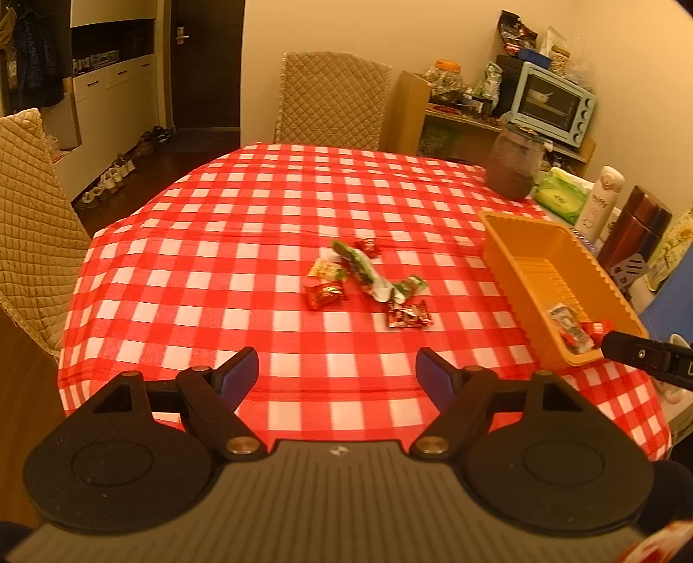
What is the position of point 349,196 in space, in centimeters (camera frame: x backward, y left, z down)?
(-55.3, -2.1, -13.4)

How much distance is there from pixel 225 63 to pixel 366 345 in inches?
120.16

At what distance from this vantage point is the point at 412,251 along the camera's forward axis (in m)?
0.457

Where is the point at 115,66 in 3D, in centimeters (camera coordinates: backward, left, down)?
(-161.0, 166.5, -155.5)

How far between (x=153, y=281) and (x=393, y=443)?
38.0 centimetres

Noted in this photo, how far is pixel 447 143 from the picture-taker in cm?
144.9

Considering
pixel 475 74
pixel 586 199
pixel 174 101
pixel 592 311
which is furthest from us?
pixel 174 101

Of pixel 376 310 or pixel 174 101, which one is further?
pixel 174 101

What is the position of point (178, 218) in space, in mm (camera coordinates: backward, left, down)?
(-451, 246, -85)

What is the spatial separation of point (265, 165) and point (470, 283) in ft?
1.473

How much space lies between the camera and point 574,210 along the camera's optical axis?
62.4 centimetres

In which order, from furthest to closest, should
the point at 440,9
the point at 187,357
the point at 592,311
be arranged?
the point at 440,9, the point at 592,311, the point at 187,357

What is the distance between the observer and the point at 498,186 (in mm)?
657

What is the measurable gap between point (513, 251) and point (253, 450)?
0.525 meters

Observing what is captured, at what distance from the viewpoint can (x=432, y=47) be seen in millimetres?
1159

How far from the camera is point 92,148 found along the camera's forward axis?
1658mm

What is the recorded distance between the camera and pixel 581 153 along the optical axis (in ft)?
3.781

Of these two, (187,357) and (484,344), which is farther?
(484,344)

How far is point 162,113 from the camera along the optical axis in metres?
2.525

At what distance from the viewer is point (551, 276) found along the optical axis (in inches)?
18.17

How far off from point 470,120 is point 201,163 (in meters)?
1.987

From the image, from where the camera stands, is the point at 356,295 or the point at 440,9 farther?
the point at 440,9

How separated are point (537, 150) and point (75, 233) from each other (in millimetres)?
1265
